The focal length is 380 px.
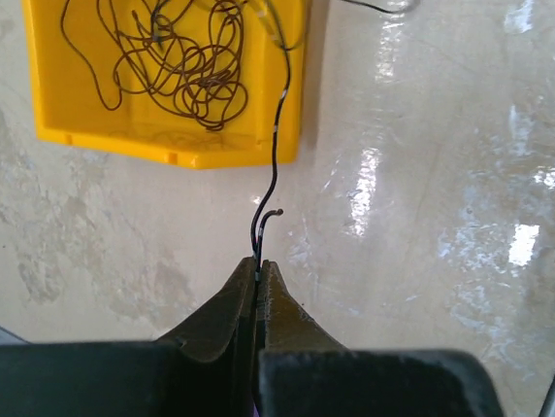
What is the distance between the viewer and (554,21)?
7.53 inches

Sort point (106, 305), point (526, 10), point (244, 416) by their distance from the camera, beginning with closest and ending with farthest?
1. point (244, 416)
2. point (526, 10)
3. point (106, 305)

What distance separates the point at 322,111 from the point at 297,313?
0.188 m

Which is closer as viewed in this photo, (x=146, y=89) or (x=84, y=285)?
(x=146, y=89)

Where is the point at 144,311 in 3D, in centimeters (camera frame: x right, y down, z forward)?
(-13.5, 10.4, 38.3)

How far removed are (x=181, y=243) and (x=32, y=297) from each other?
0.268 m

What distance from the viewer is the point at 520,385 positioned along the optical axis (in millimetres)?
242

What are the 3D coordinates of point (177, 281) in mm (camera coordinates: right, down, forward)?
(-93, 68, 353)

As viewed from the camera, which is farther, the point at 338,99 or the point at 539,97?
the point at 338,99

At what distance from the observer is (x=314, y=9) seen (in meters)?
0.241

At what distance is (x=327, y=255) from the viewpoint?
280mm

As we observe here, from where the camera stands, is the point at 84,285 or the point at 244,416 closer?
the point at 244,416

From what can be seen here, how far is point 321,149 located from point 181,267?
0.173 meters

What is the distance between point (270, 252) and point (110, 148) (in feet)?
0.454

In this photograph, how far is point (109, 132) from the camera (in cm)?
25.9

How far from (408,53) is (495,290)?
15.6 centimetres

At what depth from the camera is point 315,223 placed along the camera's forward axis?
0.277m

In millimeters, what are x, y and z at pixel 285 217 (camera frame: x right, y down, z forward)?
(6, 7, 287)

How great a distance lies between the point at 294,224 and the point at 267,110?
0.308 feet

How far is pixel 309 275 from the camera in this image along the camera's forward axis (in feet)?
0.954

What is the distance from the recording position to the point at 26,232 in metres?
0.440

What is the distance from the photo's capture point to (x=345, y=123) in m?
0.251

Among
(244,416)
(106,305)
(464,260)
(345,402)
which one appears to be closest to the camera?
(345,402)
